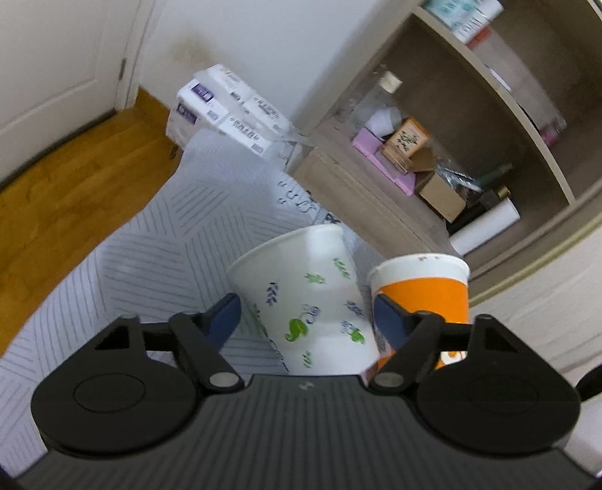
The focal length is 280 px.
| larger camera distance the point at (429, 25) or the point at (255, 39) | the point at (255, 39) |
| real distance the point at (137, 303) to the point at (228, 78) | 700 millimeters |
| line length the point at (429, 25) to the point at (478, 180) | 468 millimeters |
| range the point at (493, 196) to the point at (255, 48) | 817 millimeters |
| camera range to the point at (493, 196) | 550 millimeters |
| the point at (478, 180) distance from lens | 652 millimeters |
